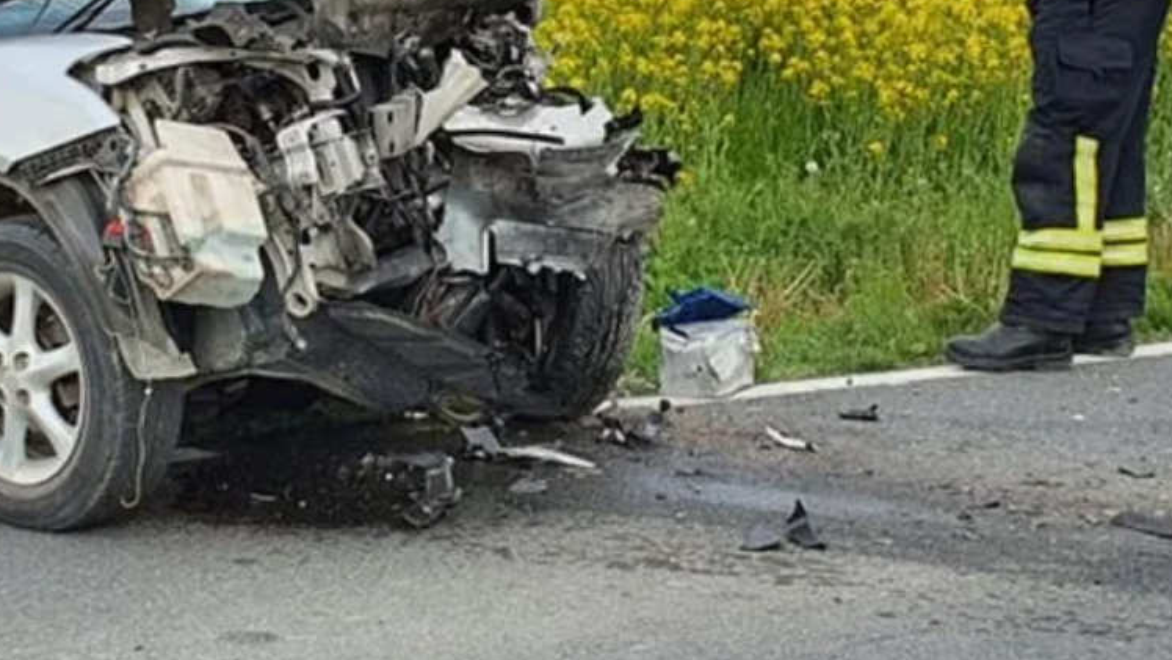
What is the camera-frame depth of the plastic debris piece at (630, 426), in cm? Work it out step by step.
Opposite edges: (595, 415), (674, 409)
True span across the view ≈ 20.8 cm
Span in pixels = √((674 − 595)² + (415 − 409)²) = 79 px
Focal length ≈ 2460 px
Distance from the camera = focal length × true span / span in pixels = 2460 × 20.8 / 79 = 647.7 cm
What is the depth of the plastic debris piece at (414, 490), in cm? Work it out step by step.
Opposite edges: (354, 472), (457, 472)
True span across the view ≈ 24.1 cm
Span in pixels = 457 − 354 = 103 px
Distance from the camera = focal length × true span / span in pixels = 2460 × 24.1 / 103 = 575.6 cm
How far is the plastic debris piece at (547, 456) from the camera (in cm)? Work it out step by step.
Opposite edges: (498, 450), (598, 467)
True span across the view ≈ 25.4 cm
Span in pixels = √((598 − 498)² + (467 − 450)²) = 101 px
Distance from the camera = focal length × true span / span in pixels = 2460 × 25.4 / 101 = 618.7 cm
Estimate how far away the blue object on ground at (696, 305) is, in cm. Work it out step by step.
Opposite edges: (652, 322), (751, 304)
True span across the view ≈ 28.6 cm
Span in pixels = √((751 − 652)² + (322 − 304)²) = 101 px
Distance from the camera = focal length × true span / span in pixels = 2460 × 28.6 / 101 = 696.6 cm
